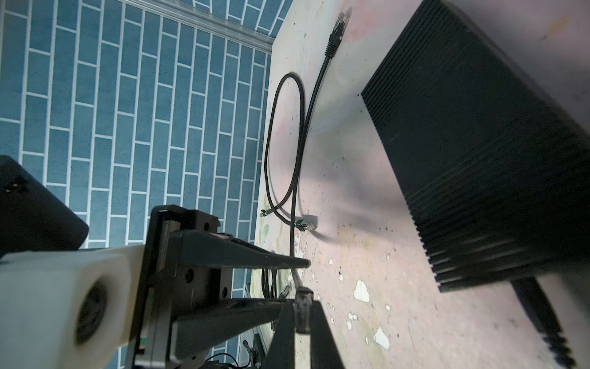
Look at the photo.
what is distance of point [173, 317] to the camera
I need it in inches. Answer: approximately 4.0 inches
Is point [316, 60] in front of point [290, 306], as seen from the camera? Answer: no
Find the depth of point [489, 307]. I need it in inches. Answer: approximately 4.1 inches
Calculate the distance from point [482, 202] to point [489, 307]. I need it in inches. Answer: approximately 2.2 inches
What's the range from the camera to point [143, 276]? I need it in inches. Answer: approximately 4.1 inches
Quick sanity check: point [482, 202] more than 2 inches out from the camera? Answer: yes
In the actual world, point [537, 305] is how far from point [173, 317]? I need it in inches. Answer: approximately 6.0 inches
